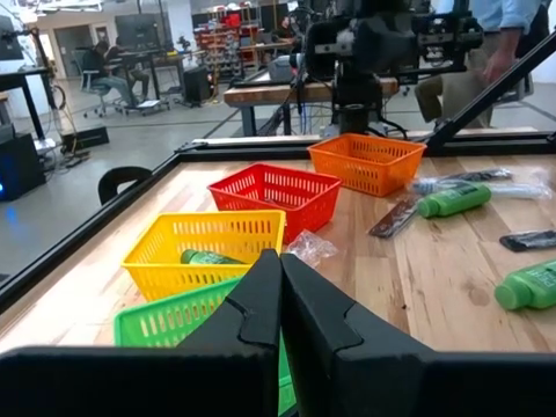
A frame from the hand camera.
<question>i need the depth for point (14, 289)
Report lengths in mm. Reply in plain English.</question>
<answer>Seen from the camera, point (14, 289) lies at a depth of 412 mm.</answer>
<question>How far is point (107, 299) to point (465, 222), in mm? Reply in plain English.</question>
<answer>Taking depth into account, point (107, 299) and point (465, 222) are 460 mm apart.</answer>
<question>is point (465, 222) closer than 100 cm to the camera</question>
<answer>yep</answer>
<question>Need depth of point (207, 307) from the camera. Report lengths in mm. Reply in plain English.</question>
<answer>In this image, the depth of point (207, 307) is roughly 319 mm.</answer>
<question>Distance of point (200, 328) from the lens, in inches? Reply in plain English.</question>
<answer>Point (200, 328) sits 2.5 in from the camera.</answer>
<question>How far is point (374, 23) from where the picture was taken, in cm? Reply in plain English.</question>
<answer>The range from the camera to point (374, 23) is 45.7 cm.</answer>
